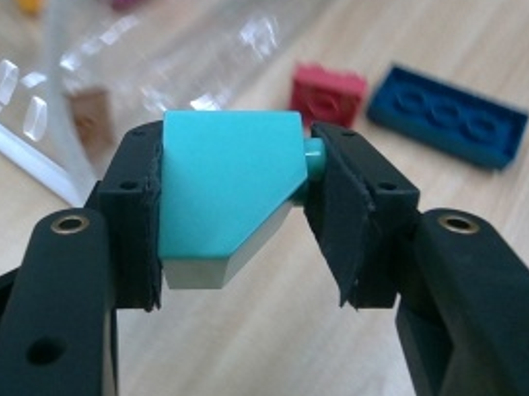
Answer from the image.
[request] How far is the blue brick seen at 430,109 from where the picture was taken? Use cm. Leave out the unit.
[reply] 19.7
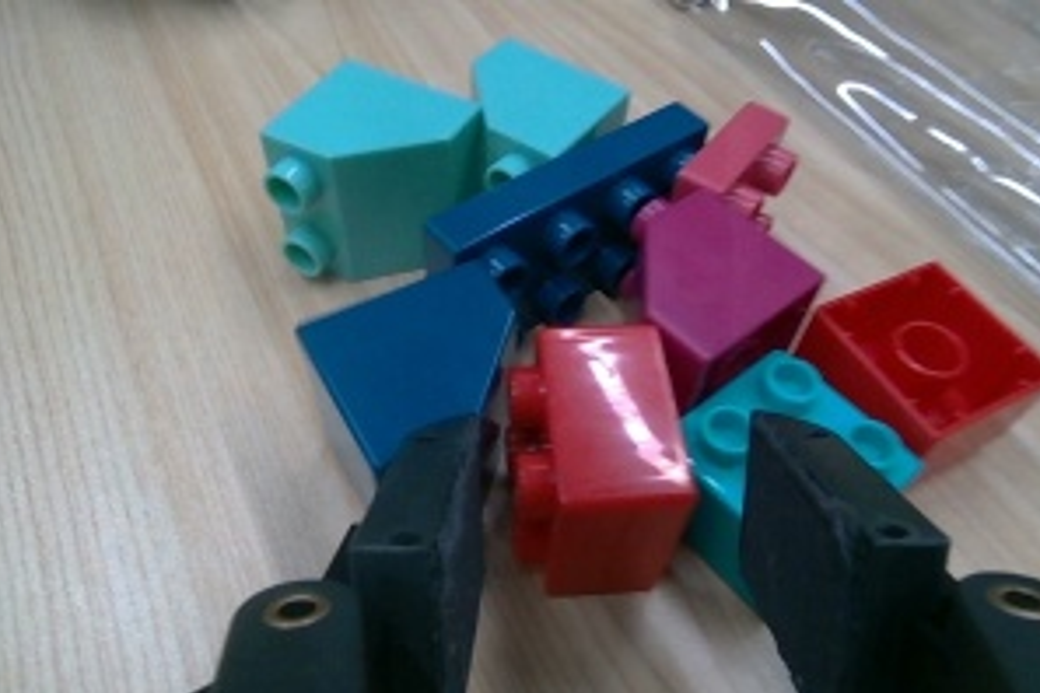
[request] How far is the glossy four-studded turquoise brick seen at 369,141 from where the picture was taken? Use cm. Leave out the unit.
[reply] 13.9
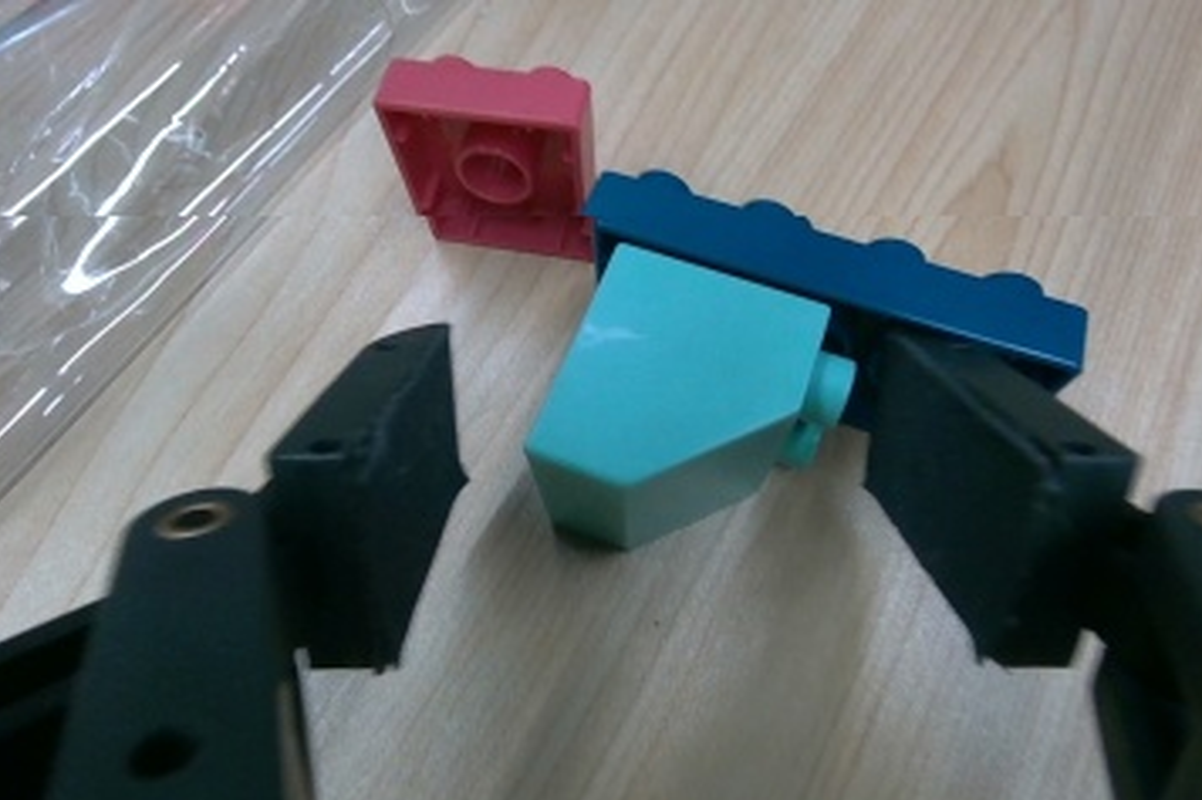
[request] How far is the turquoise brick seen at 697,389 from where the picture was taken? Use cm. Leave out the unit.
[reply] 8.8
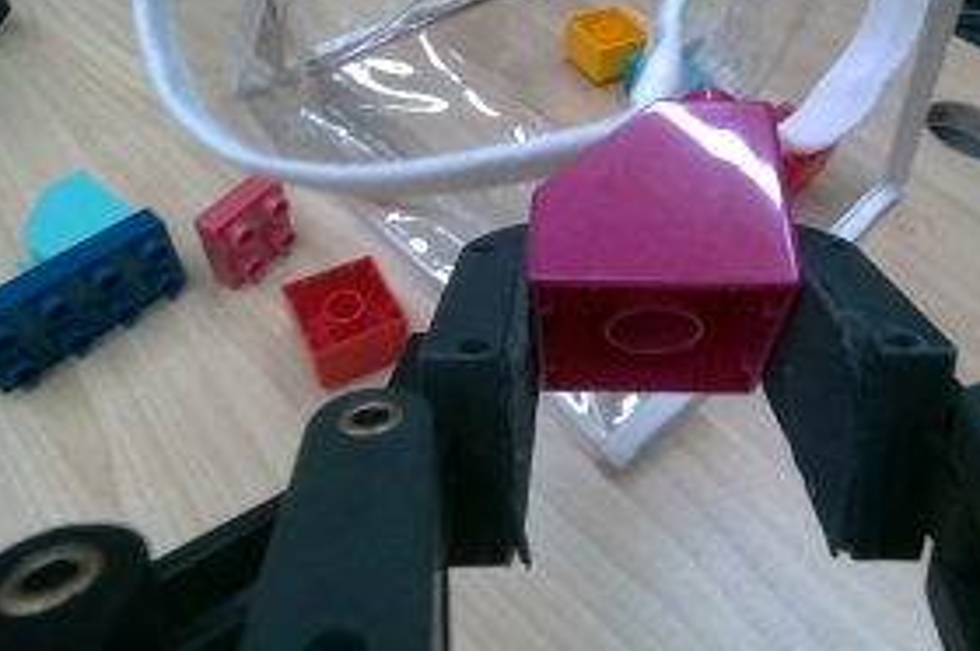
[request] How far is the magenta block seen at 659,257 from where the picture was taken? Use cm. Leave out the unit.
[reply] 7.8
